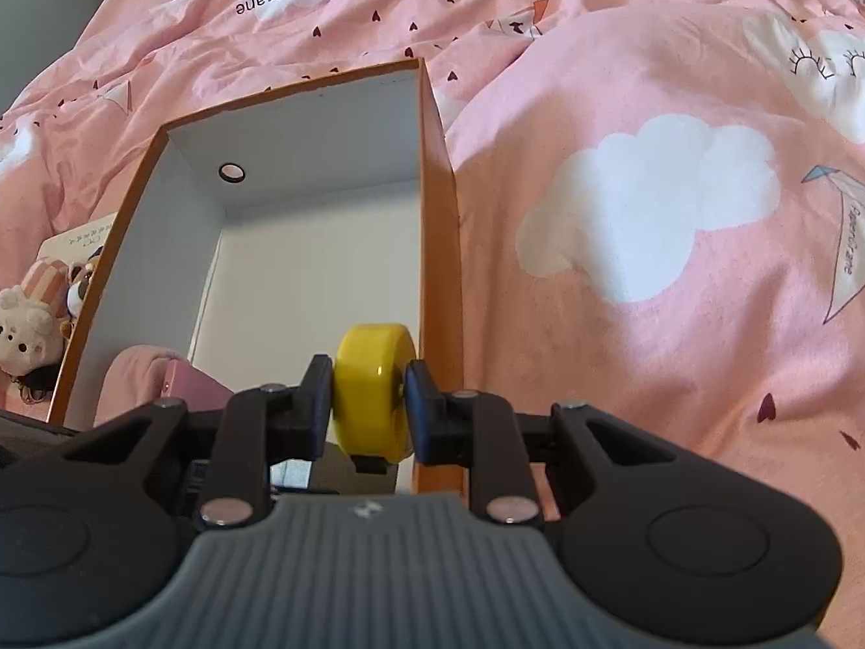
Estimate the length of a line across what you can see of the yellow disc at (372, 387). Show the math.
Actual span: about 3.7 cm
Endpoints: (368, 457), (377, 324)
Apparent span = sqrt((377 - 368)^2 + (457 - 324)^2) = 133 px
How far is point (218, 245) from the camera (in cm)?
42.6
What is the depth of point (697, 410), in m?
0.160
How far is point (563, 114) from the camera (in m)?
0.295
